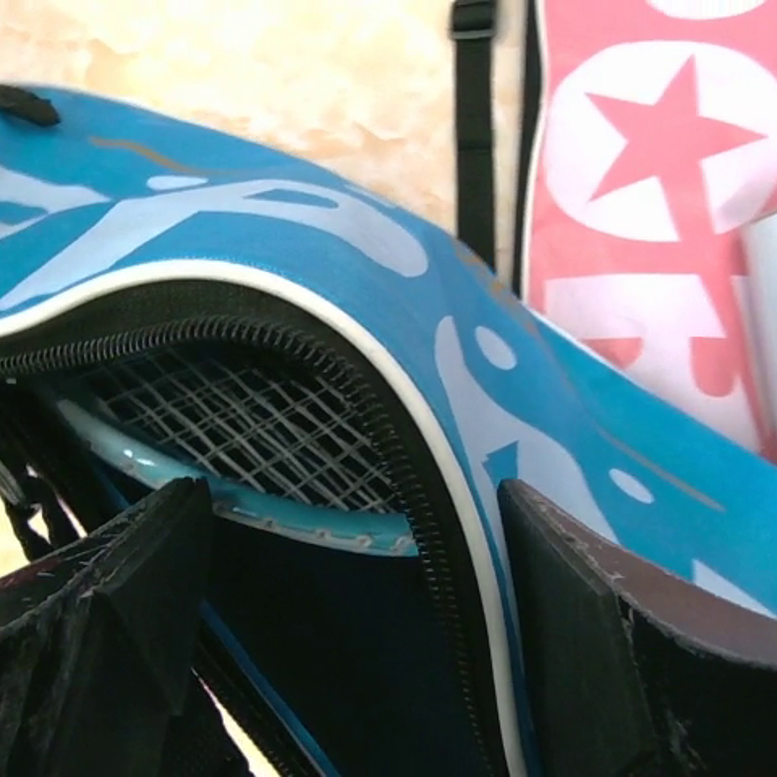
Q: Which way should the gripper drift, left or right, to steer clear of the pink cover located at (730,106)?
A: left
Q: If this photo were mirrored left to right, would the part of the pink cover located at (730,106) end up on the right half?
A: no
